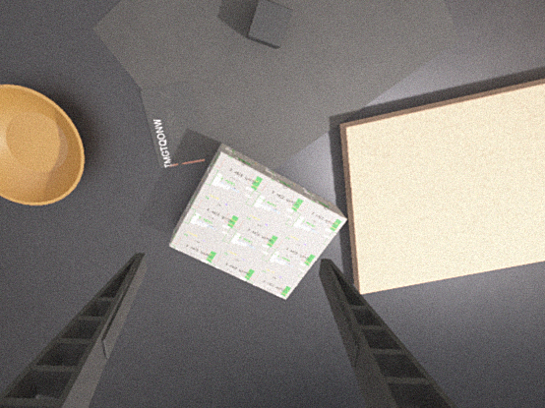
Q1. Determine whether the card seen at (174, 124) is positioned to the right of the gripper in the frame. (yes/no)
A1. No

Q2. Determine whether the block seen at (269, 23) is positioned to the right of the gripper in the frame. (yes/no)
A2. Yes

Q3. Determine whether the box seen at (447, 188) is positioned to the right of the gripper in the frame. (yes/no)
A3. Yes

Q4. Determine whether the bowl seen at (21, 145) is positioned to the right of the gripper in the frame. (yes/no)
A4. No

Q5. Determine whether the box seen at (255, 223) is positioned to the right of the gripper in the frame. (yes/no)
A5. Yes

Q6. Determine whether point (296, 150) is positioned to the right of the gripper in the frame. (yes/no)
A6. Yes

